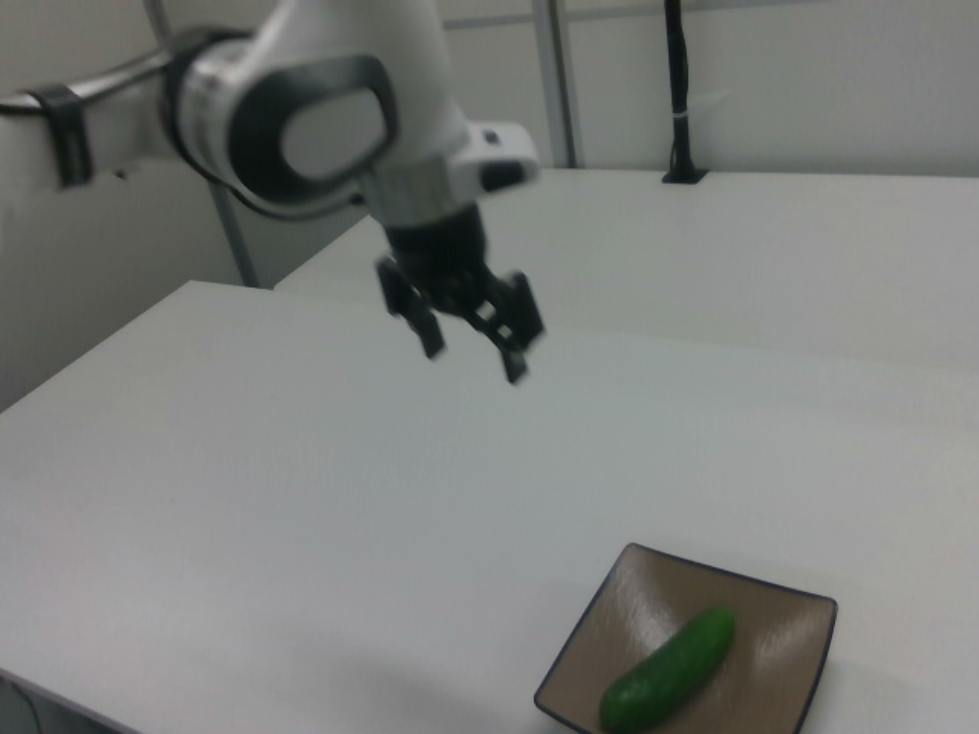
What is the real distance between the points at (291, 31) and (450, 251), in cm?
19.4
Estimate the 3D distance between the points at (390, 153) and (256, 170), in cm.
10.3
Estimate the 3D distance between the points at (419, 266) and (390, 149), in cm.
10.1
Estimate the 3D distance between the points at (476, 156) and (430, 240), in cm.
7.1
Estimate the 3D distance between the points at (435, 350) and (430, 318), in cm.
3.1
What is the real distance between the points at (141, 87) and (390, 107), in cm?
16.6
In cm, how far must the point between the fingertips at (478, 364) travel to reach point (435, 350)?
4.4
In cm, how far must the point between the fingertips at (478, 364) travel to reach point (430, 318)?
5.7
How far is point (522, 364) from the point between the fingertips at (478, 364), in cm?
5.9
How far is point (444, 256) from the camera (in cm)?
68.3
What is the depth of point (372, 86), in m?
0.57
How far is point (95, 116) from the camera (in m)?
0.59
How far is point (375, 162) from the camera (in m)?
0.63
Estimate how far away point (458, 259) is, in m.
0.69
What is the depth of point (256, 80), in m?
0.54
